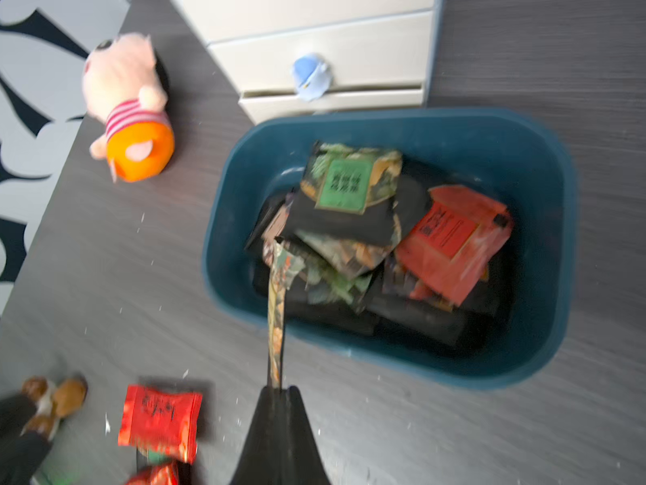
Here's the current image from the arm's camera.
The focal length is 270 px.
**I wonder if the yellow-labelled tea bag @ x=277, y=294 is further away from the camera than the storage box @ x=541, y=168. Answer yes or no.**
no

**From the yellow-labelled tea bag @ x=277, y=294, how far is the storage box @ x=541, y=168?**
0.183 metres

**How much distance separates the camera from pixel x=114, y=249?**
0.353 metres

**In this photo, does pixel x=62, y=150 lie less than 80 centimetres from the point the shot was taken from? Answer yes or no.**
yes

